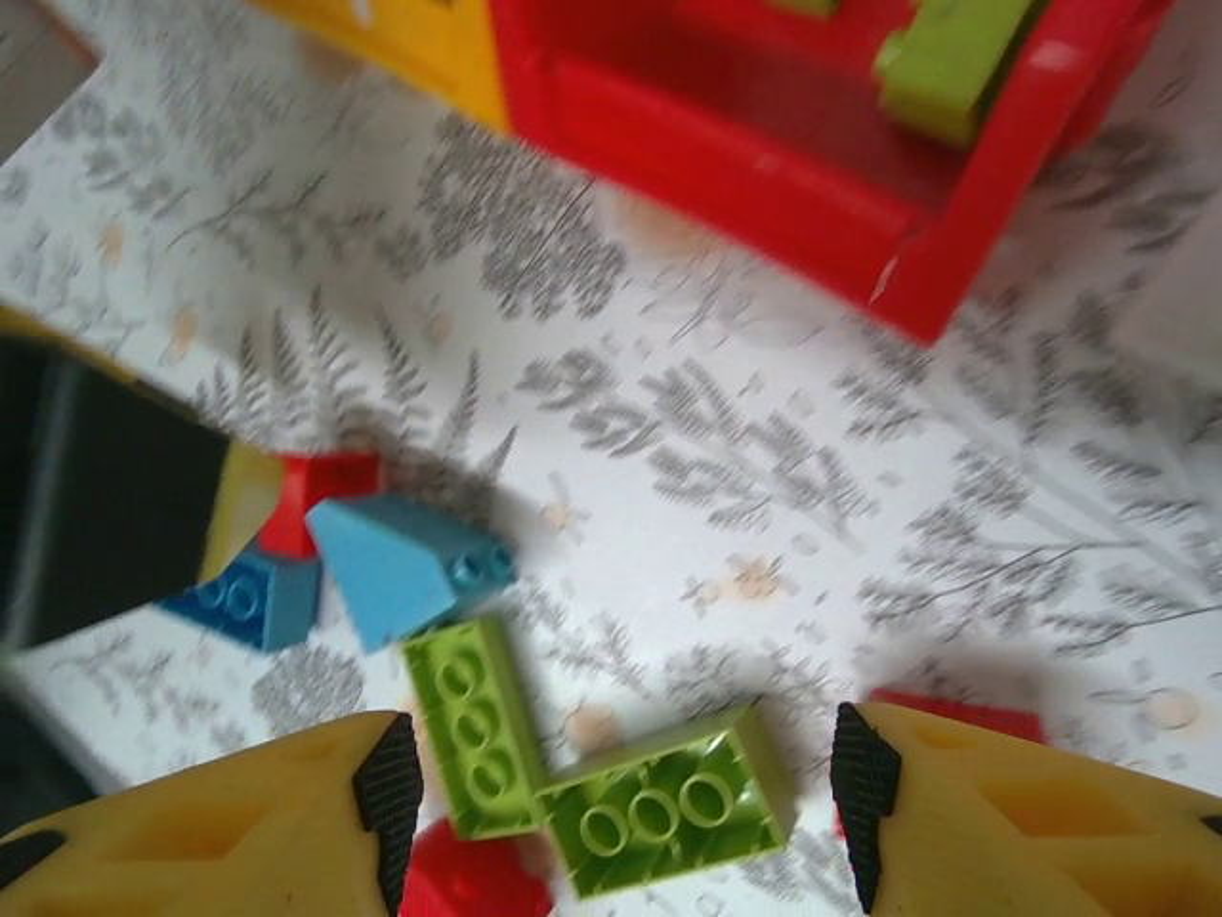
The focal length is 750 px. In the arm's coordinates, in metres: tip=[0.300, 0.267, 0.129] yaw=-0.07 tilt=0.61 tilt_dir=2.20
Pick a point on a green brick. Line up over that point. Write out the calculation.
Green brick: pixel (946, 58)
Going straight down, the gripper lands at: (799, 595)
Error right in the picture ≈ 0.040 m
Error up in the picture ≈ 0.116 m
Picture right, in the arm's axes = (cos(yaw), sin(yaw)) = (cos(-0.07), sin(-0.07)) = (0.998, -0.070)
Picture up, in the arm's axes = (-sin(yaw), cos(yaw)) = (0.070, 0.998)
Move = error right × picture right + error up × picture up = 0.040 × (0.998, -0.070) + 0.116 × (0.070, 0.998) = (0.048, 0.113) m
Target = tip + move = (0.300, 0.267) + (0.048, 0.113) = (0.348, 0.380) m
Distance to move = √(0.048² + 0.113²) = 0.123 m
Lined up already (within 0.02 m)? 0.123 ≥ 0.02, so no
